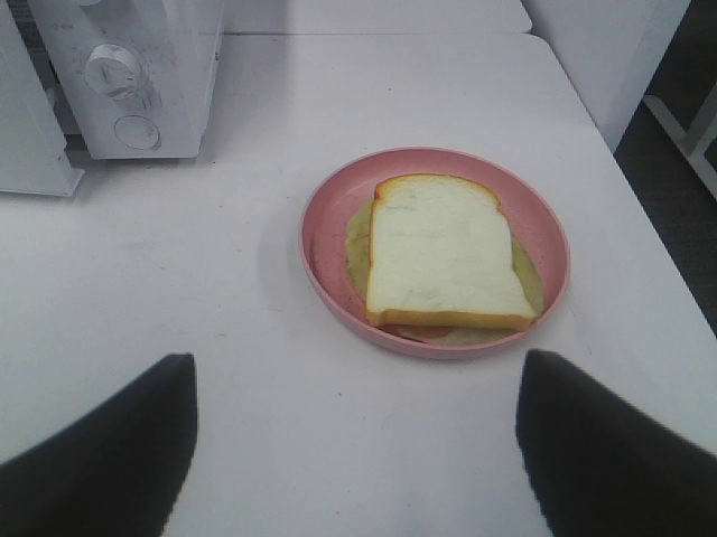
Need the left-right offset of the round button at x=136, y=131 wrt the fingertips. (in millimeters) Just the number. Positive means left. -> 181
For the shallow round pink plate at x=342, y=195, what's the left/right correction for the gripper (millimeters)? Just the number. Count left as positive. -> 7
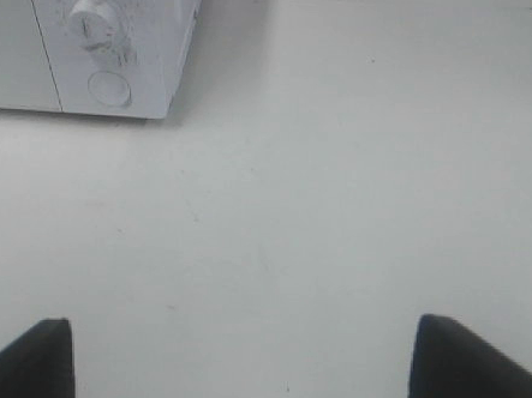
Need the left-right offset of the round button at x=109, y=89 wrt the fingertips. (in millimeters) Just the number. Positive means left. -> 102
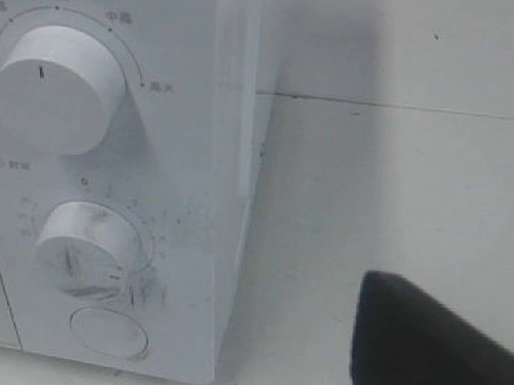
Need the left-right offset of the round button at x=59, y=83 wrt the fingertips. (in millimeters) Just the number. Count left as positive. -> 27
